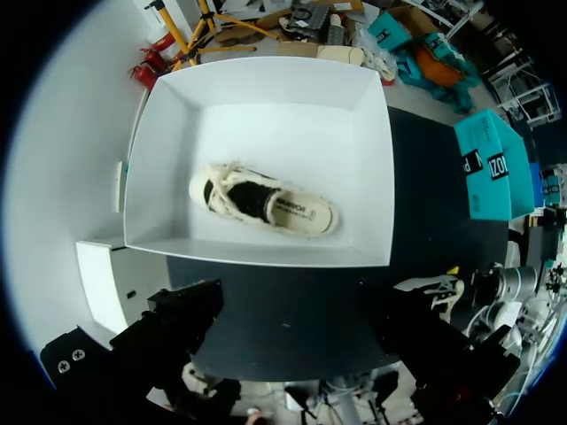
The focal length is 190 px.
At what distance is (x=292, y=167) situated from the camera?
340 mm

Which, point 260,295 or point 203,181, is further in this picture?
point 260,295

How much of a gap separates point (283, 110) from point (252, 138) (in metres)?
0.088

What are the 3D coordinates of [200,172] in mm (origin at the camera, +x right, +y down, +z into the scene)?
(-150, -77, 287)

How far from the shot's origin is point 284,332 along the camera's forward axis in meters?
0.346

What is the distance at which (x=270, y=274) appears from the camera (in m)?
0.344

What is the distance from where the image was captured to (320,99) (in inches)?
12.38

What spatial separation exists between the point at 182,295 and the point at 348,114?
0.409m

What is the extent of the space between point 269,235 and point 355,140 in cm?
25.0

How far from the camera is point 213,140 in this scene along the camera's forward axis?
33.7 cm

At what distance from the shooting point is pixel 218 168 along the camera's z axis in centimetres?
26.3

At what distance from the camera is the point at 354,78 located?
0.229m

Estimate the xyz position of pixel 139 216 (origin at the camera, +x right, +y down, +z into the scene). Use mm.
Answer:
(-245, -2, 235)

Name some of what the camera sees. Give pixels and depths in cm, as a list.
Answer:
- boxed shoe (267, 202): 26.1 cm

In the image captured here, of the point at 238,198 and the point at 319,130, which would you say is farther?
the point at 319,130

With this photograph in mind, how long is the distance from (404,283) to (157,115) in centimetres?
59.9

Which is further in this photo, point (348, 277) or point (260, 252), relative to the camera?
point (348, 277)

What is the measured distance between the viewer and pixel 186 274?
13.46 inches
